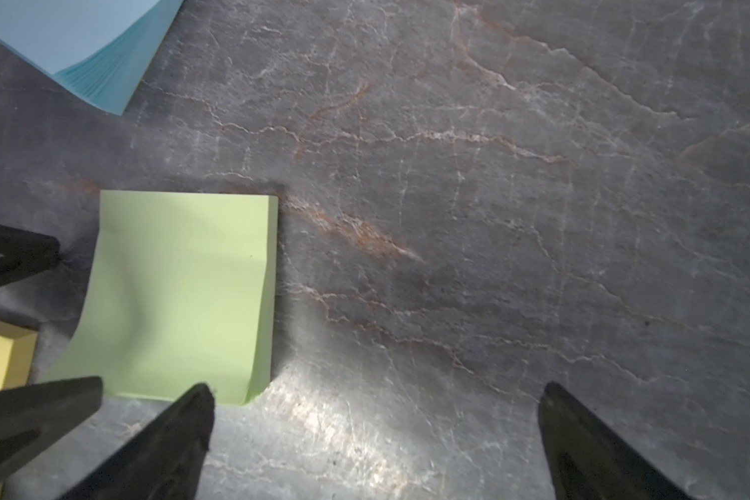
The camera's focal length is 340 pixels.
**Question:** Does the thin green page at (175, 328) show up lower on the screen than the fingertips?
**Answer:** No.

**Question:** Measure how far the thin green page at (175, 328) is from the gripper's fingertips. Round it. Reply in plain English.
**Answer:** 4in from the fingertips.

